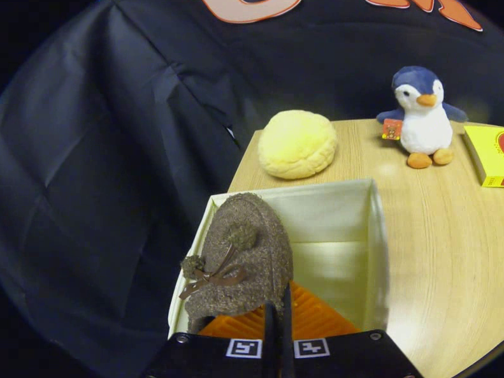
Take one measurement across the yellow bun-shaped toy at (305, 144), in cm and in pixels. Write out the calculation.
Actual size: about 15.1 cm
Endpoints: (258, 144), (336, 144)
Size in the image = 336 - 258 = 78 px
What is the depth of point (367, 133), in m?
0.466
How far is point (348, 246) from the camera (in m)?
0.283
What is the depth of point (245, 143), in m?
0.832
